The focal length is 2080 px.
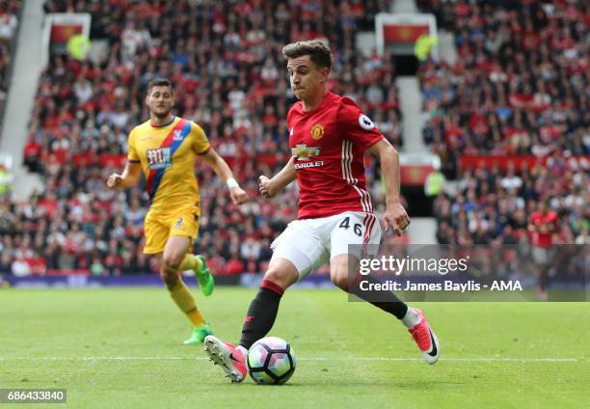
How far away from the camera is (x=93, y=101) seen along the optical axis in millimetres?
66375

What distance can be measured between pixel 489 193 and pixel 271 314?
4515 centimetres

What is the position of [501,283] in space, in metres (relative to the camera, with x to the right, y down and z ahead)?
(2.22, 0.84, 22.31)

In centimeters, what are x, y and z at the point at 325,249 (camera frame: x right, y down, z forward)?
(22, 33, 1511)

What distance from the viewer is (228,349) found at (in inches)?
548

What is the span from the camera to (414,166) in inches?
2500

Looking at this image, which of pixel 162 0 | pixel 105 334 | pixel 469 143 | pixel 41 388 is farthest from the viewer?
pixel 162 0

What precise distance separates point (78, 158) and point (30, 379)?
155 feet

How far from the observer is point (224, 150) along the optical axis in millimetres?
62156

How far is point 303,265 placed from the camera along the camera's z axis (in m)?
14.8

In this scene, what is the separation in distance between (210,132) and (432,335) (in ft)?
157

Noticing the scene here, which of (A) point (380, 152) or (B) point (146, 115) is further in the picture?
(B) point (146, 115)

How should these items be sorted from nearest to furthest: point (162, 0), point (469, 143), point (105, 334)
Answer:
point (105, 334), point (469, 143), point (162, 0)

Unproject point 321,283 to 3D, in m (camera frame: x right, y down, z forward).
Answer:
(0.70, 2.09, 55.19)

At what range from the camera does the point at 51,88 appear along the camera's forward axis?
2662 inches

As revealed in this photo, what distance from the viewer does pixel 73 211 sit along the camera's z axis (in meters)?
57.8

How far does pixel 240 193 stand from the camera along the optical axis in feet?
60.6

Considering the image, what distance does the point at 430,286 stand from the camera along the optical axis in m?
20.7

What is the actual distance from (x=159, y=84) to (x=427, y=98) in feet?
154

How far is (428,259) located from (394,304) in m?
6.90

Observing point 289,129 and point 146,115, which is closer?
point 289,129

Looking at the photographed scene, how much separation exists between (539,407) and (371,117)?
2131 inches

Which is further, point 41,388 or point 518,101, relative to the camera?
point 518,101
